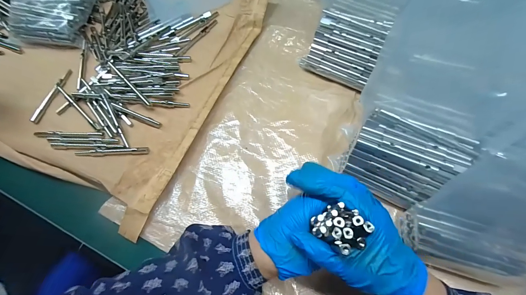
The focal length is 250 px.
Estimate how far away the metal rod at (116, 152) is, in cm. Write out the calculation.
Opposite edges: (74, 153), (149, 150)
Actual size ≈ 11.4 cm
Size in the image = √((149 − 74)² + (153 − 150)²) = 75 px
Depth = focal length × actual size ÷ size in the image = 250 × 11.4 ÷ 75 = 38.0 cm
